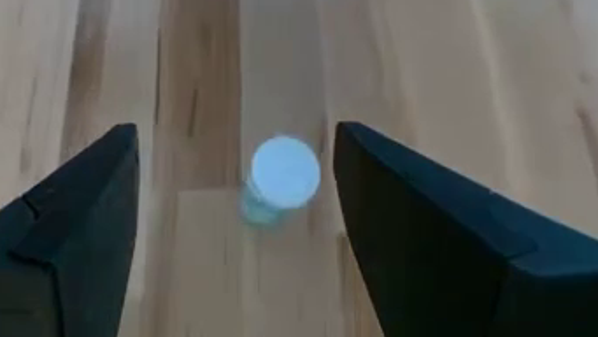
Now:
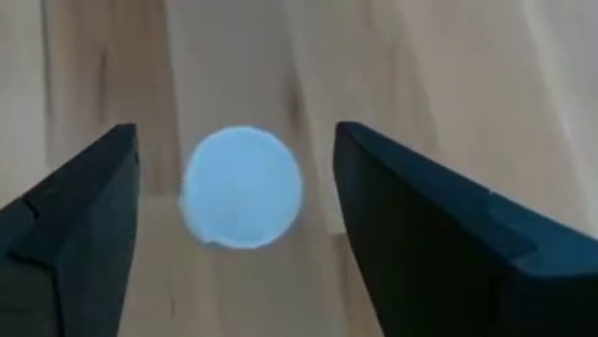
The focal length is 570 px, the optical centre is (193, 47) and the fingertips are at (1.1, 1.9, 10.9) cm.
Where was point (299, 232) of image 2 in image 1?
[313, 227]
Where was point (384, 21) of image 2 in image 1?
[391, 95]
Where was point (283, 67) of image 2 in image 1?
[318, 109]
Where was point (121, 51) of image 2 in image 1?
[208, 87]
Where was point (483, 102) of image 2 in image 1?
[457, 160]
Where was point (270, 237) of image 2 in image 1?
[297, 224]
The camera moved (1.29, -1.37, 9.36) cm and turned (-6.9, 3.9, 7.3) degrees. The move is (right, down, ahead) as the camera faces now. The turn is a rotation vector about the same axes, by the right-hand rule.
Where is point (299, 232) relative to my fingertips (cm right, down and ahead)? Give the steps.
In image 1: (313, 227)
Lens distortion: small
Without the rotation = (313, 227) rotated by (6.9, -3.9, -7.3) degrees = (287, 139)
Parallax in y = 139 − 232 = -93 px
Pixels from centre = 139 − 47 = 92 px
Depth = (focal length × move down − pixels from centre × move ahead) / parallax = (570 × (-1.37) − 92 × 9.36) / (-93) = (-780.9 − 861.12) / (-93) = -1642.02 / (-93) = 17.7 cm
Right of the camera = (x − centre x) × depth / focal length = (299 − 193) × 17.7 / 570 = 3.3 cm
Down from the camera = (y − centre y) × depth / focal length = (232 − 47) × 17.7 / 570 = 5.7 cm
Offset = (right, down, depth) − fingertips = (3.3, 5.7, 17.7) − (1.1, 1.9, 10.9) = (2.2, 3.8, 6.8) cm
Between the fingers? no
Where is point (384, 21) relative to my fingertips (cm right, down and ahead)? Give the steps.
In image 1: (391, 95)
Lens distortion: small
Without the rotation = (391, 95) rotated by (6.9, -3.9, -7.3) degrees = (349, 4)
Parallax in x = 349 − 384 = -35 px
Pixels from centre = 349 − 193 = 156 px
Depth = (focal length × move right − pixels from centre × move ahead) / parallax = (570 × 1.29 − 156 × 9.36) / (-35) = (735.3 − 1460.16) / (-35) = -724.86 / (-35) = 20.7 cm
Right of the camera = (x − centre x) × depth / focal length = (384 − 193) × 20.7 / 570 = 6.9 cm
Down from the camera = (y − centre y) × depth / focal length = (21 − 47) × 20.7 / 570 = -0.9 cm
Offset = (right, down, depth) − fingertips = (6.9, -0.9, 20.7) − (1.1, 1.9, 10.9) = (5.8, -2.8, 9.8) cm
Between the fingers? no
